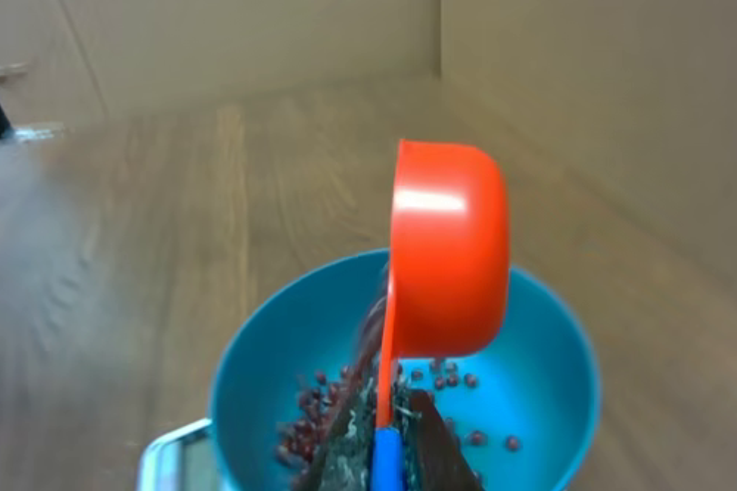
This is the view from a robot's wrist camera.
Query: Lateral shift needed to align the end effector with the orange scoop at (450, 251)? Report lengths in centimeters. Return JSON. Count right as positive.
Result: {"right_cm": 1}
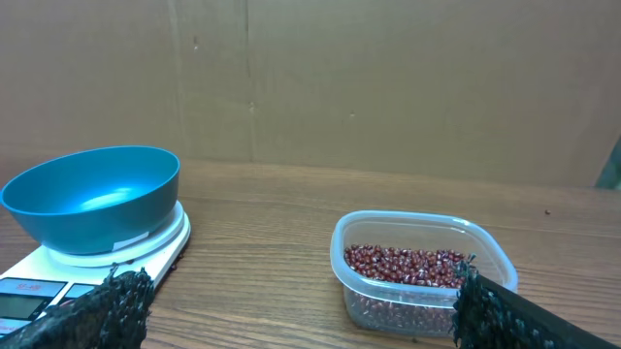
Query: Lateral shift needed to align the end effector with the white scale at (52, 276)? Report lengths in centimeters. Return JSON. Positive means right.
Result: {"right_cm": -26}
